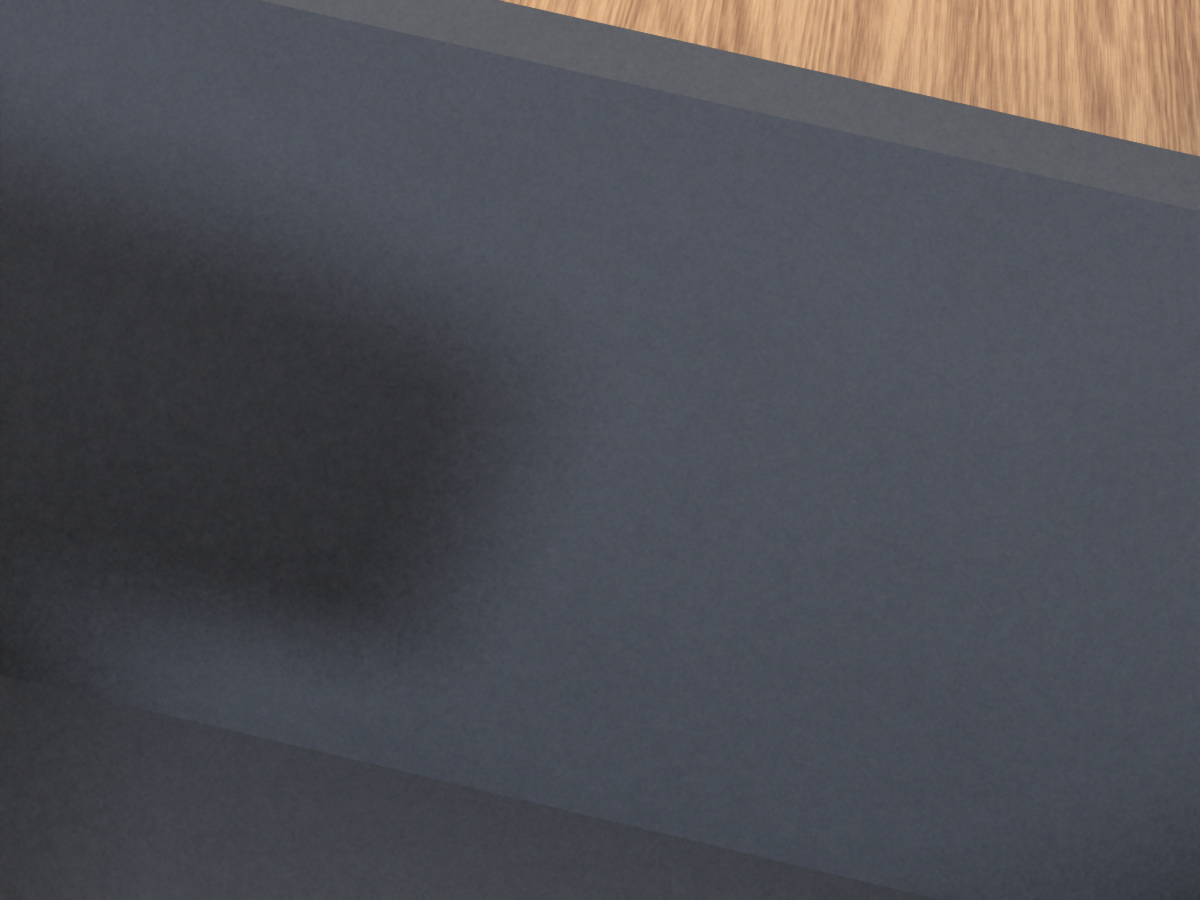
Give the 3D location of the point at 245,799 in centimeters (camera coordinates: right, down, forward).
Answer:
(-6.2, 6.2, 30.2)

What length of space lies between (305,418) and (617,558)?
0.157 feet

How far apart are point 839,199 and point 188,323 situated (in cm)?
8.8

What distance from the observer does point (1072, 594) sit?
22.7cm

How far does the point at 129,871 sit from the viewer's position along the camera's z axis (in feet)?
0.956

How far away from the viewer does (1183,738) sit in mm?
249

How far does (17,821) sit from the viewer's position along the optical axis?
0.966ft

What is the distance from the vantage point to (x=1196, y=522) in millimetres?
211

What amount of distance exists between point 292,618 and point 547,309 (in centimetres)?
9.2

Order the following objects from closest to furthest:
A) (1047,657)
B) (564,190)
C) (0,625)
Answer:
(564,190) < (1047,657) < (0,625)

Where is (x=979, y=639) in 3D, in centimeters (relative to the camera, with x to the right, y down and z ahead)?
(5.3, 2.7, 24.0)

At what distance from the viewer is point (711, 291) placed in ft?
0.644

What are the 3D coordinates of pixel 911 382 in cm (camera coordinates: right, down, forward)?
(3.7, -0.8, 20.1)

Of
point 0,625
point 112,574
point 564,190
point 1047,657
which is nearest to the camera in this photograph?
point 564,190

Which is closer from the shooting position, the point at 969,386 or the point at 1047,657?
the point at 969,386

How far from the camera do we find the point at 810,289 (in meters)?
0.193

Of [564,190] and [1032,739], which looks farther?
[1032,739]

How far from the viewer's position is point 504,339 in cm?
21.0

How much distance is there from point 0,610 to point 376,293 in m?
0.121

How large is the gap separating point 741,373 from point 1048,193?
0.046m

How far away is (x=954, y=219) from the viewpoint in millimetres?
180

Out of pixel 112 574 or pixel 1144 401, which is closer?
pixel 1144 401

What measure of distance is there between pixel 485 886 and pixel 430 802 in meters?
0.018
